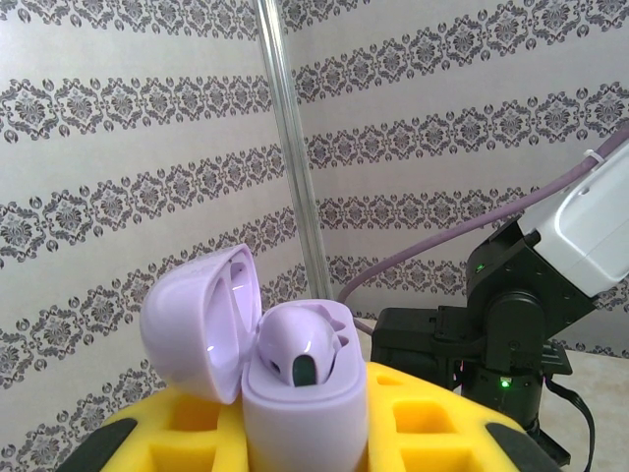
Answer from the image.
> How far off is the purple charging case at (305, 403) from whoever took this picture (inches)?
It's about 2.4 inches away.
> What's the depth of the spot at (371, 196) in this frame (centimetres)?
Roughly 76.5 centimetres.
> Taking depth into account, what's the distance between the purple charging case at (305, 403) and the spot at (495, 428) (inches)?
Roughly 1.3 inches in a straight line.
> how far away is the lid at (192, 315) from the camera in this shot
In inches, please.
Looks like 2.6 inches.
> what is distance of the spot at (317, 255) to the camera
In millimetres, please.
The depth is 880 millimetres.
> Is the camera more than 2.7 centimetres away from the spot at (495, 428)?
yep
